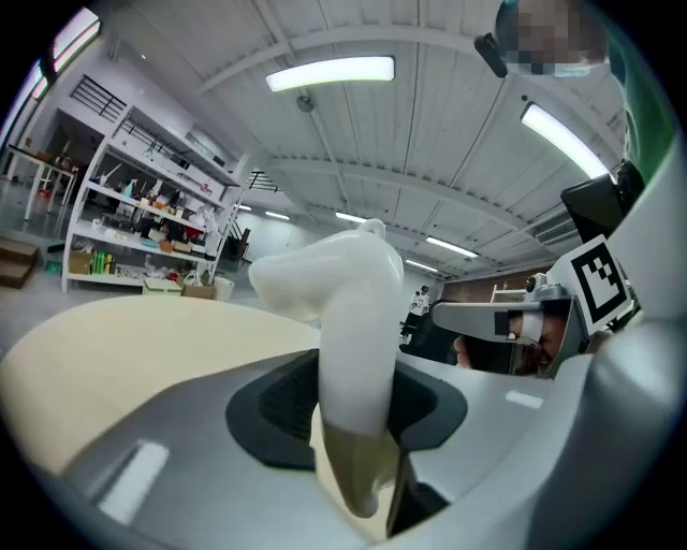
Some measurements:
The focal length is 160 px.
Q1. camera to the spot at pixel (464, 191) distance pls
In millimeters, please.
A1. 1927

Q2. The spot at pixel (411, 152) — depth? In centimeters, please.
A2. 171.3

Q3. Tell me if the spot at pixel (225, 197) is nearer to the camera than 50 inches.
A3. no

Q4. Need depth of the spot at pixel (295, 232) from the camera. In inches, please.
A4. 208.5

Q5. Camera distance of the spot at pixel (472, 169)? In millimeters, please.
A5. 1491

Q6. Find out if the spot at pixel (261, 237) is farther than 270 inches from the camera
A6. no

